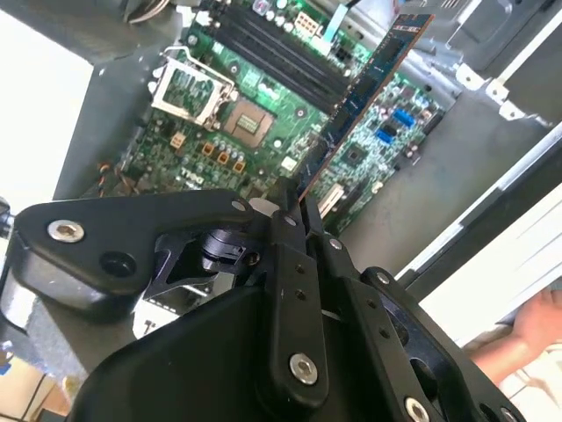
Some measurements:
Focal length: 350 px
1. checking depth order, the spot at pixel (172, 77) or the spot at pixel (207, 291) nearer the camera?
the spot at pixel (207, 291)
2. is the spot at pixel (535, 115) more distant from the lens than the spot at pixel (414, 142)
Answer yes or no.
no
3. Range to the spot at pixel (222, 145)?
about 35.7cm
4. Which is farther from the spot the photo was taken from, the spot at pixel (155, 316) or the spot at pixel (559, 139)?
the spot at pixel (155, 316)
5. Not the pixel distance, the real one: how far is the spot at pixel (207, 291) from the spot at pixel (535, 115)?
about 25.5cm
